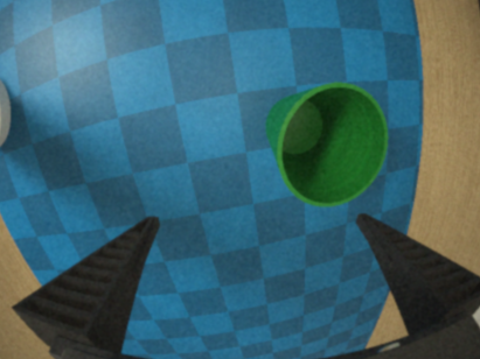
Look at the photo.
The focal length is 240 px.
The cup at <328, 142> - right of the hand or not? yes
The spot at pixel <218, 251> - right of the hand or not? no
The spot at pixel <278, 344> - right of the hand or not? yes
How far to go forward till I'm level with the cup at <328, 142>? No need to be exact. approximately 13 centimeters
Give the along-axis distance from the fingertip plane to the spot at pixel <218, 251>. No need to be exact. approximately 13 centimeters
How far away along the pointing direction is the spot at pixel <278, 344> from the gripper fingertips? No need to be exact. approximately 12 centimeters
